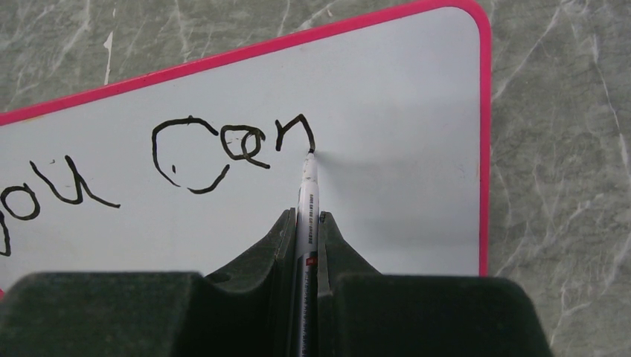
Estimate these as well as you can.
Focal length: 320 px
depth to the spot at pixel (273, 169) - 203 mm
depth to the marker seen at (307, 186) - 157 mm
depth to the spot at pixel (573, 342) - 307 mm
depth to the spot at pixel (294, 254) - 91 mm
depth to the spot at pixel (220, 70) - 176 mm
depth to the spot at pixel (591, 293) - 311 mm
